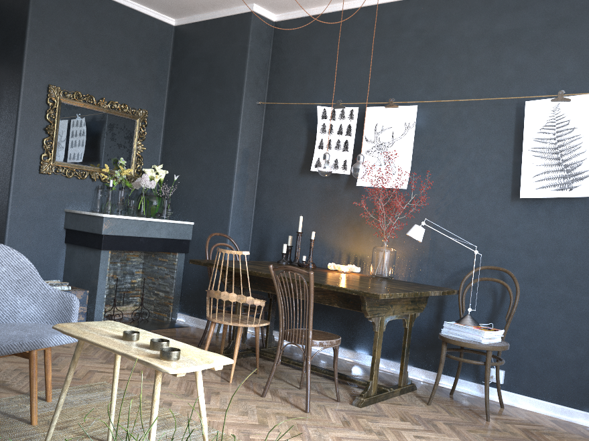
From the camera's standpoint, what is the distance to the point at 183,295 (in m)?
5.74

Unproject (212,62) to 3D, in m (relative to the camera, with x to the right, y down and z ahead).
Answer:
(-0.79, -1.52, 5.72)

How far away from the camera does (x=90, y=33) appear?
17.7 feet

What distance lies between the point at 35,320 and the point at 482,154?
313cm

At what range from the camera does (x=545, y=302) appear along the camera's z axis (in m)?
3.95

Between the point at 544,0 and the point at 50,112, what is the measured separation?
3.99 meters

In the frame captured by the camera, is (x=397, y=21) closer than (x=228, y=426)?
No

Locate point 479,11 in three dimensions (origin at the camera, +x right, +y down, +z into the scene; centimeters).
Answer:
(136, -154, 439)

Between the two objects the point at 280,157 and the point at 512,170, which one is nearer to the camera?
the point at 512,170

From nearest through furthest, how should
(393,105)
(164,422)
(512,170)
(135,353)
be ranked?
(135,353) → (164,422) → (512,170) → (393,105)

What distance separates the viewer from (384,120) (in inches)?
186

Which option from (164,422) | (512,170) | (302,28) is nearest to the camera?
(164,422)

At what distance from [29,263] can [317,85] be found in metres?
3.07

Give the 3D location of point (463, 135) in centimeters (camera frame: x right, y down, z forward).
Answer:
(125, -63, 440)

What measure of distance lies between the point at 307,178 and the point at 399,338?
161 cm

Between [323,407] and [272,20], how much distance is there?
3683mm

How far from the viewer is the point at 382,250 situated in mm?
4380

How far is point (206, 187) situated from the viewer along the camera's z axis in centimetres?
565

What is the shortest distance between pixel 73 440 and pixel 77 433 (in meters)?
0.08

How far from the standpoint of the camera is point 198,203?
5.70 metres

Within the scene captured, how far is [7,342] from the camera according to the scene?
8.56ft

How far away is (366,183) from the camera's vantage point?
4.75 meters

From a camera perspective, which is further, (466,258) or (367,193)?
(367,193)
